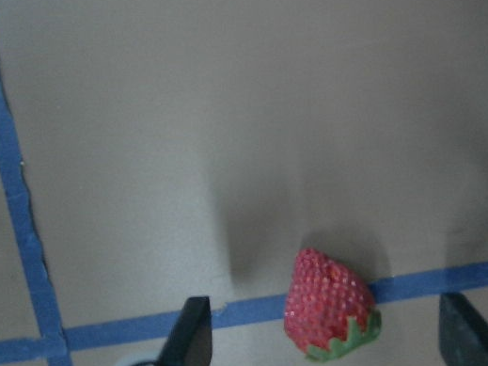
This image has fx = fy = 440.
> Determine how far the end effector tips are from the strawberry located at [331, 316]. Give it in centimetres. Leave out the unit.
2
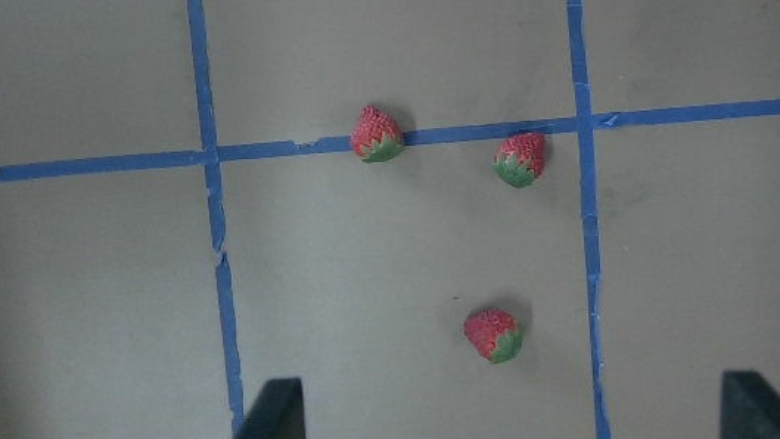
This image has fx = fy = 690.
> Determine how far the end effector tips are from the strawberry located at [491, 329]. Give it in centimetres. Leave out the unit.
28
